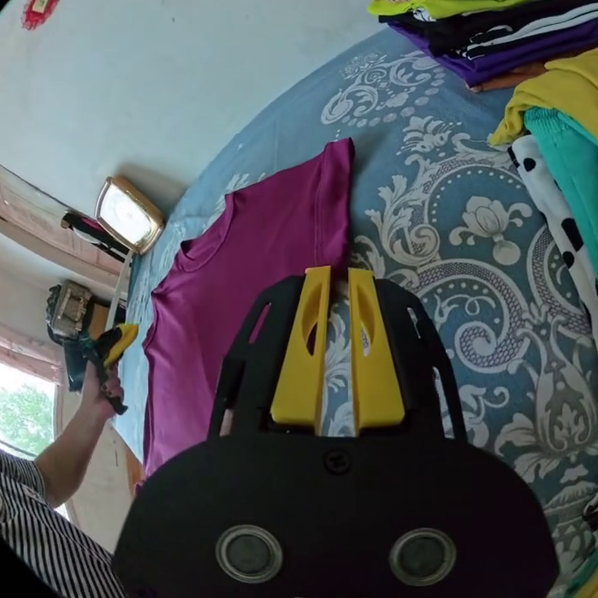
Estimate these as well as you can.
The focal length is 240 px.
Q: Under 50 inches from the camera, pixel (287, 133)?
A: Yes
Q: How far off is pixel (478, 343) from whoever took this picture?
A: It's roughly 6.6 inches from the lens.
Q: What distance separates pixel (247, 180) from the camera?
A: 25.2 inches or so.
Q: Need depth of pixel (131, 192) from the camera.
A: Somewhere near 46.4 inches.
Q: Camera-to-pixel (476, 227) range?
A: Pixel (476, 227) sits about 7.4 inches away.
